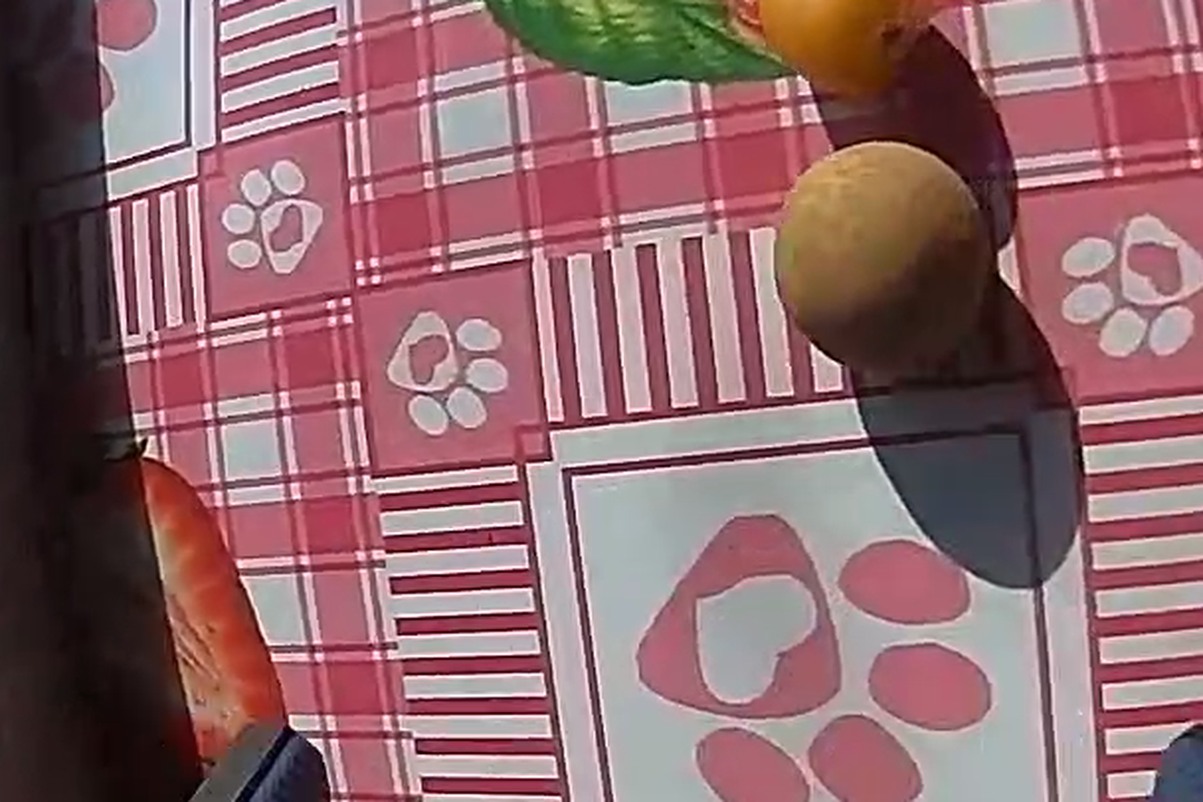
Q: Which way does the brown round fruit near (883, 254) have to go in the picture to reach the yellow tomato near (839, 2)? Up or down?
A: up
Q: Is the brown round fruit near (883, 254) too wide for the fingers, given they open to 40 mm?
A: no
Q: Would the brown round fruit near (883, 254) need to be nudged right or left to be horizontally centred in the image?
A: left
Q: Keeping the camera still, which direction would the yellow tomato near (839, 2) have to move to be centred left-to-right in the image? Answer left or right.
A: left
